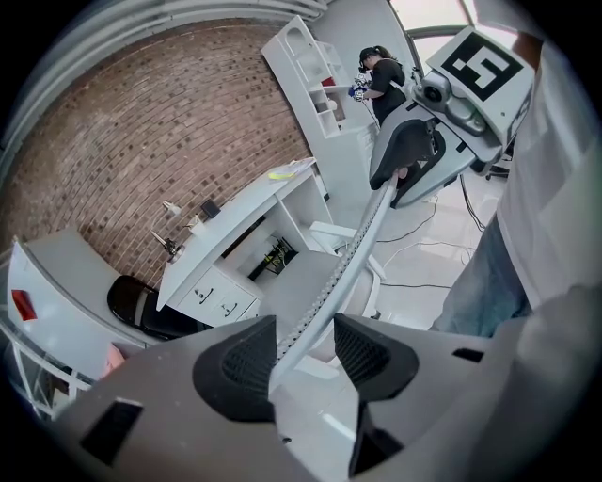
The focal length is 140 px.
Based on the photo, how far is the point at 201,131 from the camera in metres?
0.770

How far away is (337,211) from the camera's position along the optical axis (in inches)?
63.68

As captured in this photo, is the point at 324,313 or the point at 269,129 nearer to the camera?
the point at 324,313

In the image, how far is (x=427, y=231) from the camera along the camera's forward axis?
0.941 m

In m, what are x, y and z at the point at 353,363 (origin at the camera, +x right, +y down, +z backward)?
(0.035, 0.087, -0.081)

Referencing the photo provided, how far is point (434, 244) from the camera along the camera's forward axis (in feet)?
2.800

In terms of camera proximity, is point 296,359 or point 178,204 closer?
point 296,359

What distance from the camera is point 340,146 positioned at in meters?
1.186

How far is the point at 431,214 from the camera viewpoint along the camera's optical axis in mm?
1017

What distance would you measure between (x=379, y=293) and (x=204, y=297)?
1.031 metres

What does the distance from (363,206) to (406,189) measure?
1498mm

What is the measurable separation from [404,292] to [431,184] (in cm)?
91.1

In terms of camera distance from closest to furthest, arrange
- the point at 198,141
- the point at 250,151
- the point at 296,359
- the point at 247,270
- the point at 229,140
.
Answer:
the point at 296,359 < the point at 198,141 < the point at 229,140 < the point at 250,151 < the point at 247,270

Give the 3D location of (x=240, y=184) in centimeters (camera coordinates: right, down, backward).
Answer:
(-54.9, -49.9, -111.6)

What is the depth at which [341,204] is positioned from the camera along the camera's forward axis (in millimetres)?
1670

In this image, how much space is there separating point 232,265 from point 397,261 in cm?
129.1

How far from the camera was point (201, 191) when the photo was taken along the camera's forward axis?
922mm

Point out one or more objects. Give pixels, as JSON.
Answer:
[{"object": "backrest", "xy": [348, 260]}]
